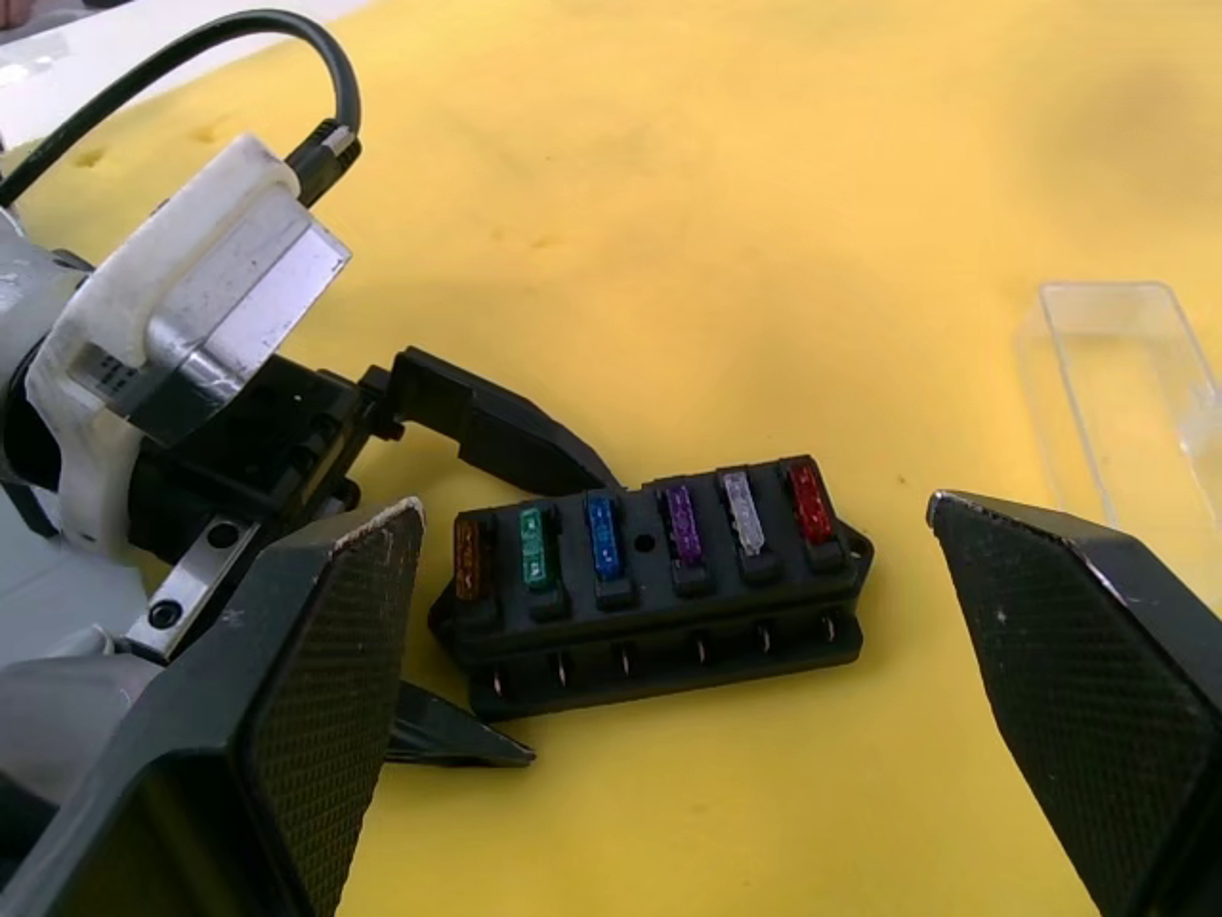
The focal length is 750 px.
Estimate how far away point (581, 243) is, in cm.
28.6
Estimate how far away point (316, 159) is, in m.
0.16
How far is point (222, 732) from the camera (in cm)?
5.6
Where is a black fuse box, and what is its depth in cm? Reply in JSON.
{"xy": [694, 581], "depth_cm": 16.4}
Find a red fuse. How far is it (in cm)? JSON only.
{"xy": [812, 511], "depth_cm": 17.2}
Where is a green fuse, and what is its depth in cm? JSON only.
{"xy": [537, 572], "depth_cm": 16.9}
